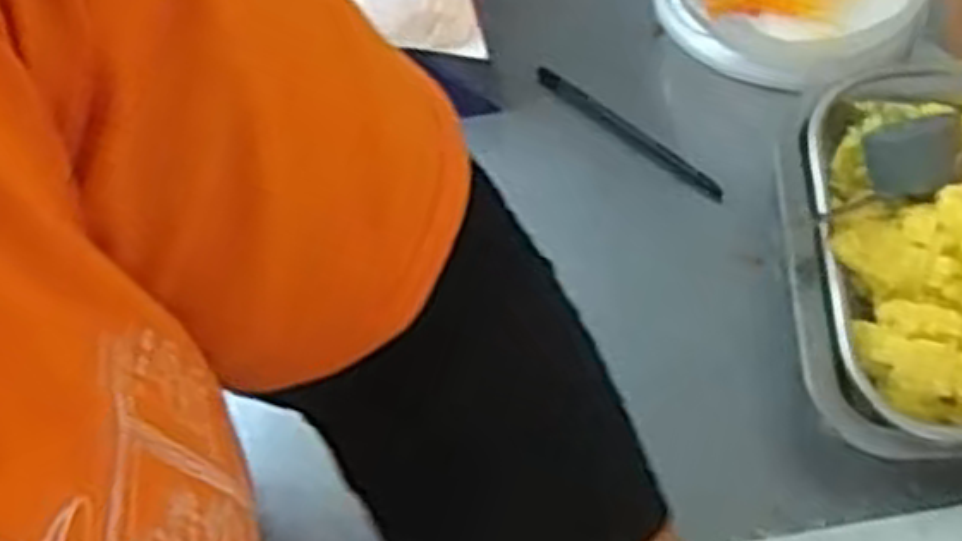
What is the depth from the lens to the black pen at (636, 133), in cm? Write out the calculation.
Edges: (536, 72), (723, 198)
True size parallel to the image plane: about 12.9 cm
Size in pixels = sqrt((723 - 536)^2 + (198 - 72)^2) = 225 px
Focal length: about 1240 px
Depth = focal length * true size / size in pixels = 1240 * 12.9 / 225 = 71.1 cm
